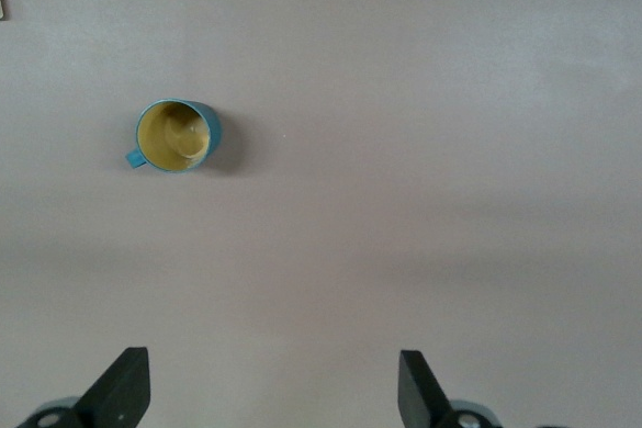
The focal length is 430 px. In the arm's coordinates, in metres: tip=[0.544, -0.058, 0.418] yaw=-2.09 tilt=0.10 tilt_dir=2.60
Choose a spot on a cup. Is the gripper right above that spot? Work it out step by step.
Cup: pixel (178, 131)
Where the gripper would land: (296, 183)
Error right in the picture ≈ -0.153 m
Error up in the picture ≈ 0.073 m
Picture right, in the arm's axes = (cos(yaw), sin(yaw)) = (cos(-2.09), sin(-2.09)) = (-0.496, -0.868)
Picture up, in the arm's axes = (-sin(yaw), cos(yaw)) = (0.868, -0.496)
Move = error right × picture right + error up × picture up = -0.153 × (-0.496, -0.868) + 0.073 × (0.868, -0.496) = (0.139, 0.097) m
Target = tip + move = (0.544, -0.058) + (0.139, 0.097) = (0.683, 0.039) m
Distance to move = √(0.139² + 0.097²) = 0.169 m
Lined up (within 0.02 m)? 0.169 ≥ 0.02, so no
